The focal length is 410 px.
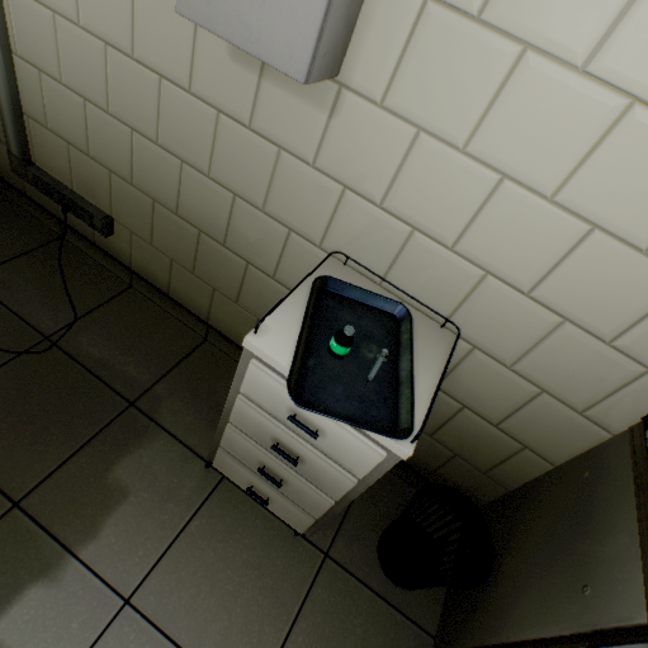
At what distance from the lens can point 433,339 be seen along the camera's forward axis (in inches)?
51.1

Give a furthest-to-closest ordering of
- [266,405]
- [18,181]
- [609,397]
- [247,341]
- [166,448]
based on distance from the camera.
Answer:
1. [18,181]
2. [166,448]
3. [609,397]
4. [266,405]
5. [247,341]

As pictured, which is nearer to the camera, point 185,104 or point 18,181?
point 185,104

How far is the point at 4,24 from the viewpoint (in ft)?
4.94

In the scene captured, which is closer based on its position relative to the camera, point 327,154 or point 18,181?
point 327,154

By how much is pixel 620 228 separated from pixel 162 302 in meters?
1.86

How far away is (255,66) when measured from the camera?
1172 mm

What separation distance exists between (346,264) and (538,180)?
2.04 ft

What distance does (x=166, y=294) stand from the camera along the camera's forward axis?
2.02 m

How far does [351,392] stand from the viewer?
1047 millimetres

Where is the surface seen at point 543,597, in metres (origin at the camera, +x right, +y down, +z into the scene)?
(0.61, 0.76, 1.18)

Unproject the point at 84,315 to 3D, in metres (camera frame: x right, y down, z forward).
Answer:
(-1.15, -0.05, 1.89)

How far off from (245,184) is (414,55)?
0.69 m

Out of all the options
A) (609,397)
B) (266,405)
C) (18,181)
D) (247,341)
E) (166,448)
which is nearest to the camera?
(247,341)

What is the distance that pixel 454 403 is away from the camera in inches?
61.0

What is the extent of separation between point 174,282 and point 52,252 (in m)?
0.73

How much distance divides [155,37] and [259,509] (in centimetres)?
173

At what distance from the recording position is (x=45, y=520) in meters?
1.36

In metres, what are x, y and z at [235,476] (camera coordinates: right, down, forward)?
(-0.34, 0.57, 1.53)

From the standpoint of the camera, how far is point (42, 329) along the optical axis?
1777 mm

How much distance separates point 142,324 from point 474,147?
65.1 inches

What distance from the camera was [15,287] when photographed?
1.86 m
